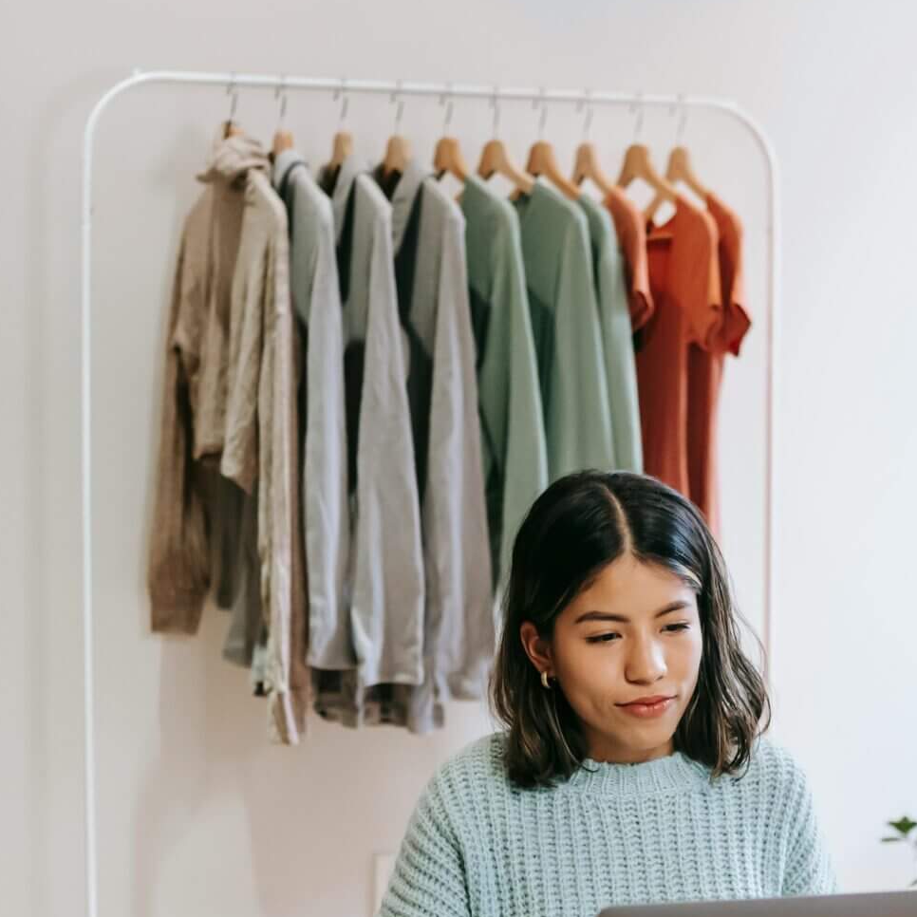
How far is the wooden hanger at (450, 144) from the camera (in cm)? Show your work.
Edges: (444, 90), (458, 181)
Actual size ≈ 13.8 cm
Apparent size = √((458 − 444)² + (181 − 90)²) = 92 px
Focal length ≈ 1980 px
Depth = focal length × actual size ÷ apparent size = 1980 × 13.8 ÷ 92 = 297.0 cm
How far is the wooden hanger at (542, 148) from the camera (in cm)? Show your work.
Edges: (544, 91), (569, 199)
Actual size ≈ 16.8 cm
Apparent size = √((569 − 544)² + (199 − 91)²) = 111 px
Depth = focal length × actual size ÷ apparent size = 1980 × 16.8 ÷ 111 = 299.7 cm
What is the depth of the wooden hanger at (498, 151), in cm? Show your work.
Edges: (487, 93), (519, 198)
Actual size ≈ 16.5 cm
Apparent size = √((519 − 487)² + (198 − 93)²) = 110 px
Depth = focal length × actual size ÷ apparent size = 1980 × 16.5 ÷ 110 = 297.0 cm
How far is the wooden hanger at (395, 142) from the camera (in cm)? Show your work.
Edges: (402, 85), (387, 186)
Actual size ≈ 15.2 cm
Apparent size = √((402 − 387)² + (186 − 85)²) = 102 px
Depth = focal length × actual size ÷ apparent size = 1980 × 15.2 ÷ 102 = 295.1 cm
